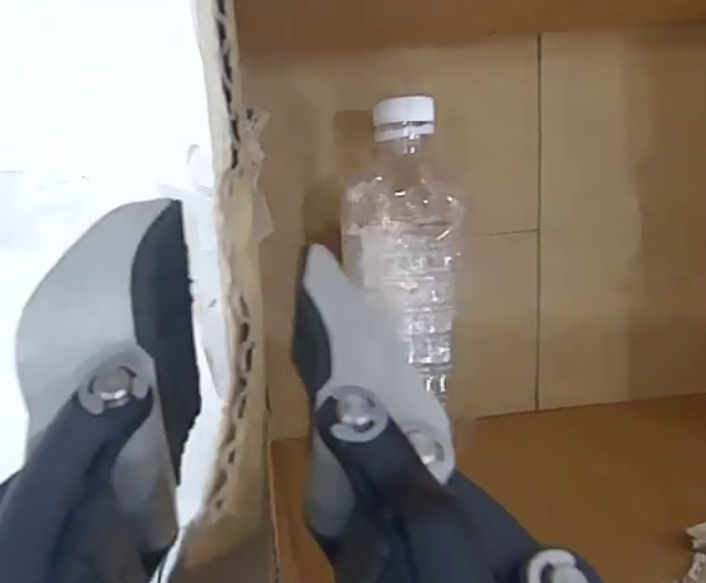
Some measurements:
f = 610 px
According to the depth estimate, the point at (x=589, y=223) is thirty-eight centimetres from the camera.
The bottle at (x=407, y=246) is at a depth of thirty-two centimetres.
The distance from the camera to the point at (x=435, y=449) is nine centimetres.
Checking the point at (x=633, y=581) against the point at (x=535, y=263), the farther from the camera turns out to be the point at (x=535, y=263).
